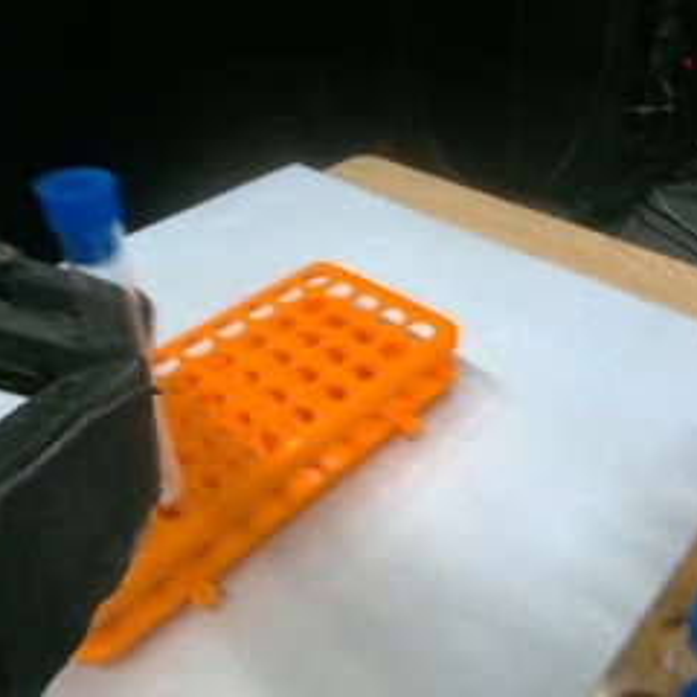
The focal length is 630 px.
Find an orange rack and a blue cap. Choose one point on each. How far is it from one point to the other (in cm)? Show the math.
Orange rack: pixel (309, 373), depth ≈ 34.1 cm
Blue cap: pixel (76, 193), depth ≈ 14.4 cm
Offset in the image plane ≈ 5.5 cm
Depth offset = 34.1 - 14.4 = 19.7 cm
Straight-line distance = √(offset in the image plane² + depth offset²) = √(5.5² + 19.7²) = 20.5 cm
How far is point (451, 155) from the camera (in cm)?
170.1
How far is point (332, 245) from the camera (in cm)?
53.8
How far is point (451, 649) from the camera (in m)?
0.266
